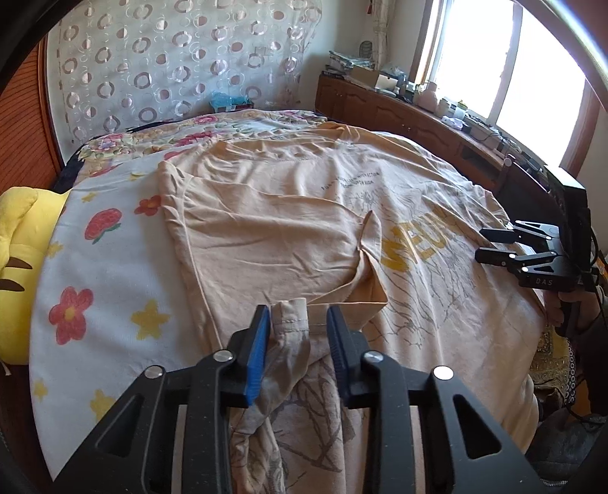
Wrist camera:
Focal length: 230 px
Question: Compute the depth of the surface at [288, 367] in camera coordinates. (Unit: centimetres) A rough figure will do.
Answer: 11 cm.

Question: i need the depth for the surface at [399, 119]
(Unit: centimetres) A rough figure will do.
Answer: 129 cm.

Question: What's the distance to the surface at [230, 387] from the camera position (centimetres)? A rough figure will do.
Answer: 7 cm.

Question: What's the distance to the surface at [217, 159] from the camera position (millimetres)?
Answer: 271 mm.

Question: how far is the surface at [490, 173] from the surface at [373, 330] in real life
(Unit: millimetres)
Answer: 1358 mm.

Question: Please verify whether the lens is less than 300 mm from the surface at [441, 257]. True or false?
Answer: True.

